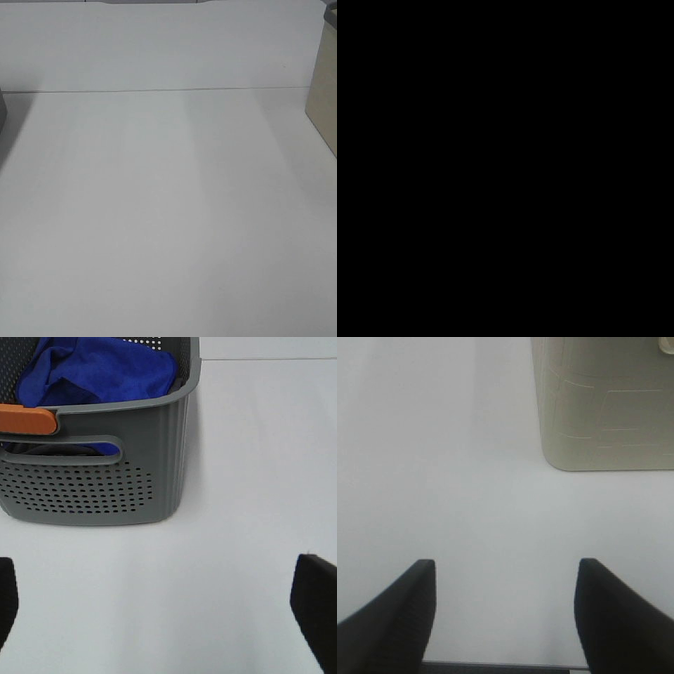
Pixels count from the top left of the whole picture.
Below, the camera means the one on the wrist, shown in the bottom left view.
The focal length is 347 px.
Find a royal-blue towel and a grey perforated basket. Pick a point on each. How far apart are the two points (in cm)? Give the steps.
Royal-blue towel: pixel (96, 371), depth ≈ 52.5 cm
Grey perforated basket: pixel (85, 488), depth ≈ 36.9 cm
Gap in the image plane ≈ 17.7 cm
Depth gap = 52.5 − 36.9 = 15.6 cm
Total distance = √(gap in the image plane² + depth gap²) = √(17.7² + 15.6²) = 23.6 cm
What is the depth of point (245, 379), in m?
0.64
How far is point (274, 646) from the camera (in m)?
0.34
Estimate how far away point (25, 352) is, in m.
0.54
